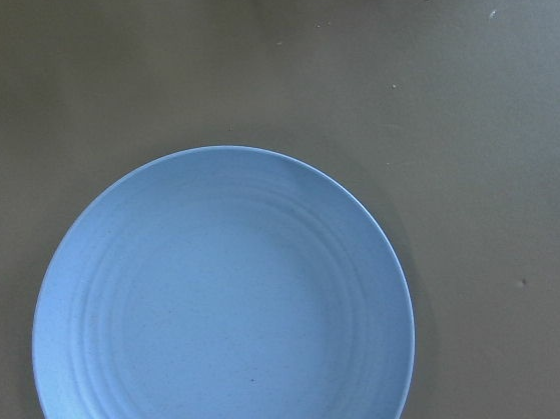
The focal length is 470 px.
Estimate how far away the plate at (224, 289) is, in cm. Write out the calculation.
Real size ≈ 22.3 cm
Edge pixels: (42, 282), (406, 282)
Apparent size = 406 - 42 = 364 px
Distance = focal length × real size / apparent size = 470 × 22.3 / 364 = 28.8 cm
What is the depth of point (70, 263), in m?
0.284
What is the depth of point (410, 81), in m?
0.338
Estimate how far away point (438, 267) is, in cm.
31.7
